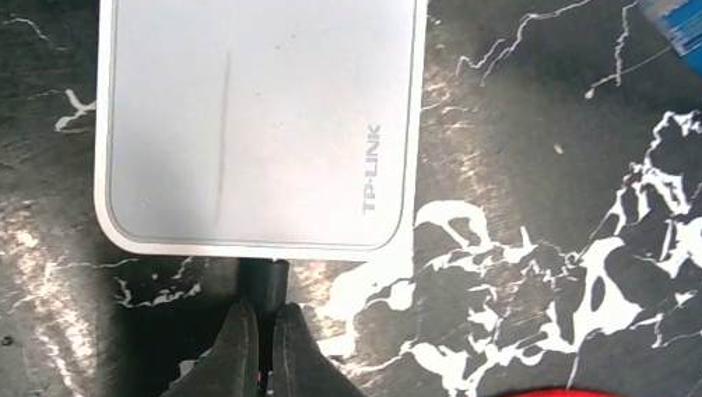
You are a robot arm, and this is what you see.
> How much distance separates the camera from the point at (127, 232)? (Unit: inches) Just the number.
5
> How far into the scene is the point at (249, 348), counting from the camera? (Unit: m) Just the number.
0.11
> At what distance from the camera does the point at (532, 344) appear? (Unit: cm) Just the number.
17
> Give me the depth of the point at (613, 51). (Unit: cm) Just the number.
18
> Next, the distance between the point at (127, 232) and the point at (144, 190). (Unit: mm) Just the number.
9
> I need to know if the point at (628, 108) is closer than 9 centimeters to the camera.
no
